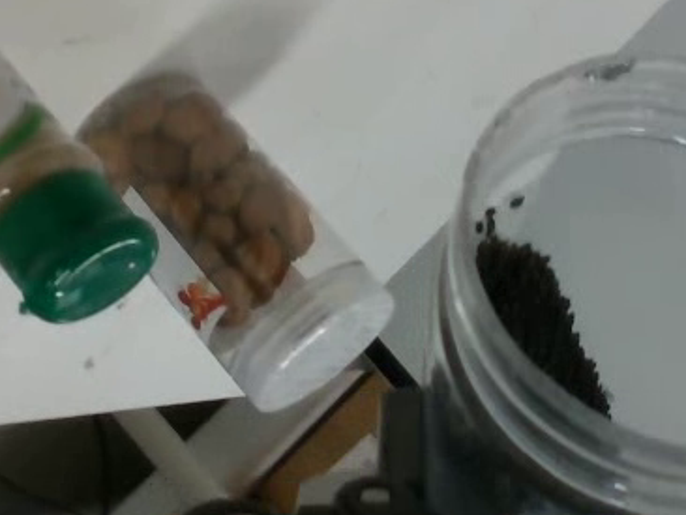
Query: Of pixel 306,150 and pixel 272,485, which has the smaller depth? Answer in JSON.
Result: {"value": "pixel 306,150"}
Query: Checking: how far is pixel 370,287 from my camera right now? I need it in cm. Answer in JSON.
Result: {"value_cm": 40.3}
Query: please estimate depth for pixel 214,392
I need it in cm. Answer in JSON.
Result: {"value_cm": 75.6}
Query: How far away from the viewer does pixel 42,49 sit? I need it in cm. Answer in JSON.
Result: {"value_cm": 37.7}
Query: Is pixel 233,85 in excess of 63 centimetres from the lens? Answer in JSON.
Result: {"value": false}
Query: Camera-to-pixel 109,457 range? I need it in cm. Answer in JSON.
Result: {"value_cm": 137.4}
